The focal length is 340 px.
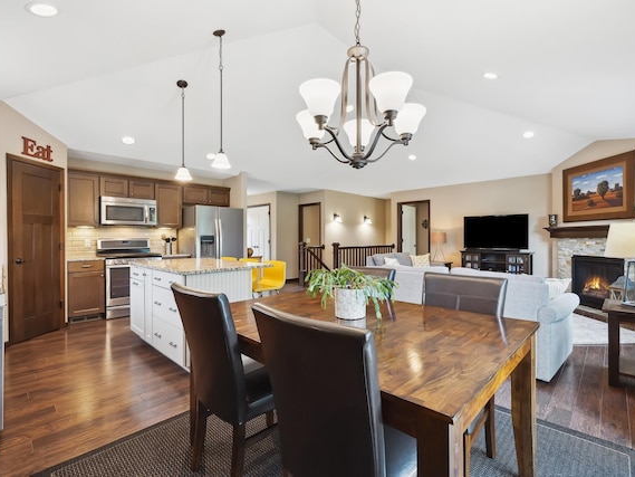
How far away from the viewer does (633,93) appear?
299 cm

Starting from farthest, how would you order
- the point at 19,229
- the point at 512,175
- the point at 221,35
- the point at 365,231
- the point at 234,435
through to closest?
the point at 365,231 → the point at 512,175 → the point at 19,229 → the point at 221,35 → the point at 234,435

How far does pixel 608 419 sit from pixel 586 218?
14.0 ft

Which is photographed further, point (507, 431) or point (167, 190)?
point (167, 190)

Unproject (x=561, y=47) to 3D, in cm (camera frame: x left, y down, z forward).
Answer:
(-181, -141, 242)

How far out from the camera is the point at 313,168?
657 cm

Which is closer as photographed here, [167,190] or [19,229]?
[19,229]

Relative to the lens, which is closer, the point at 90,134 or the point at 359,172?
the point at 90,134

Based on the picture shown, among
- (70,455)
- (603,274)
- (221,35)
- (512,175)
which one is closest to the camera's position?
(70,455)

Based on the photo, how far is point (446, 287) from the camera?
207cm

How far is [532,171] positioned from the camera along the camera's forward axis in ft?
20.4

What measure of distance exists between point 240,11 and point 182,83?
4.98ft

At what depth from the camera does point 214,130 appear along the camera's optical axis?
191 inches

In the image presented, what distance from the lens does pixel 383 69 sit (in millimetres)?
3897

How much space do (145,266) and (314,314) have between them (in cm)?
246

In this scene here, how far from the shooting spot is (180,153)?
530cm

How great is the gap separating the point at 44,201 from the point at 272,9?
361cm

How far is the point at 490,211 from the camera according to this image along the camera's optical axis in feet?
23.1

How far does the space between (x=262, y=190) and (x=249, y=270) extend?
5.12m

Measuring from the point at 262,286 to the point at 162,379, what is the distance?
144cm

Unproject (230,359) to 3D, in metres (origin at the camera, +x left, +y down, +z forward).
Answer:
(0.36, 0.50, 1.40)

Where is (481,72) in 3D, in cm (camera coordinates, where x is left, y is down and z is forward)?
(-156, -158, 315)

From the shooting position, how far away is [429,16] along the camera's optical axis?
238cm
